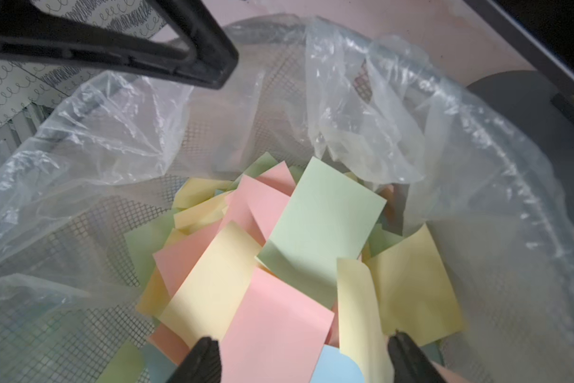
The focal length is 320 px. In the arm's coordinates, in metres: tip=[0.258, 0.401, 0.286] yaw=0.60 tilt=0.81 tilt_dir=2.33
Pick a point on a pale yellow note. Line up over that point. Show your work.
Pale yellow note: at (361, 324)
Going straight down, the gripper lands at: (324, 324)
Gap right in the image ≈ 0.020 m
Gap up in the image ≈ 0.001 m
Image right, in the arm's axes = (cos(yaw), sin(yaw)) = (cos(0.60), sin(0.60)) = (0.825, 0.565)
Image up, in the arm's axes = (-sin(yaw), cos(yaw)) = (-0.565, 0.825)
Move = gap right · image right + gap up · image up = 0.020 · (0.825, 0.565) + 0.001 · (-0.565, 0.825) = (0.016, 0.012) m
Target = tip + move = (0.258, 0.401) + (0.016, 0.012) = (0.274, 0.413) m
Length of the move = √(0.016² + 0.012²) = 0.02000 m
Already lined up (within 0.02 m)? 0.02000 ≥ 0.02, so no
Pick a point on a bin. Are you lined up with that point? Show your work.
Bin: at (84, 236)
Going straight down, the gripper lands at: (324, 324)
Gap right in the image ≈ -0.120 m
Gap up in the image ≈ 0.039 m
Image right, in the arm's axes = (cos(yaw), sin(yaw)) = (cos(0.60), sin(0.60)) = (0.825, 0.565)
Image up, in the arm's axes = (-sin(yaw), cos(yaw)) = (-0.565, 0.825)
Move = gap right · image right + gap up · image up = -0.120 · (0.825, 0.565) + 0.039 · (-0.565, 0.825) = (-0.121, -0.036) m
Target = tip + move = (0.258, 0.401) + (-0.121, -0.036) = (0.137, 0.365) m
Length of the move = √((-0.121)² + (-0.036)²) = 0.126 m
Lined up (within 0.02 m)? 0.126 ≥ 0.02, so no
